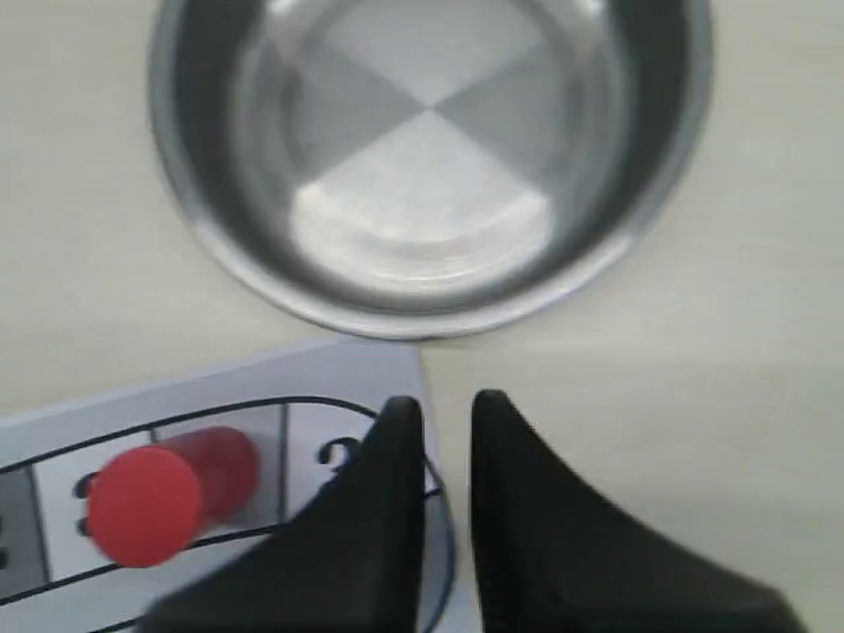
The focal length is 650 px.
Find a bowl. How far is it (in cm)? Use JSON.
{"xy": [185, 199], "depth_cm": 20.3}
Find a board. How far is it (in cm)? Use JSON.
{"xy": [79, 410], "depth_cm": 24.2}
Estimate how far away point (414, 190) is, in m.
0.249
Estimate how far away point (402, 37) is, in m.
0.255
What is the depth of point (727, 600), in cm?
5.3
